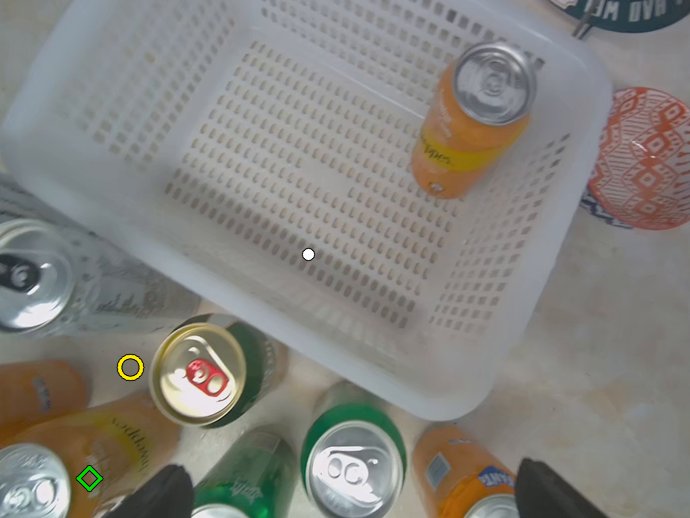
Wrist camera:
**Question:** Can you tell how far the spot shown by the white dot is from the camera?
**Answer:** 31.7 centimetres

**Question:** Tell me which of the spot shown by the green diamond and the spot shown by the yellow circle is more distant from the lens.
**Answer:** the spot shown by the yellow circle

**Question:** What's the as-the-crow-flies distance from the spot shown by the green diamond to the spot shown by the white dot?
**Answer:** 20.4 centimetres

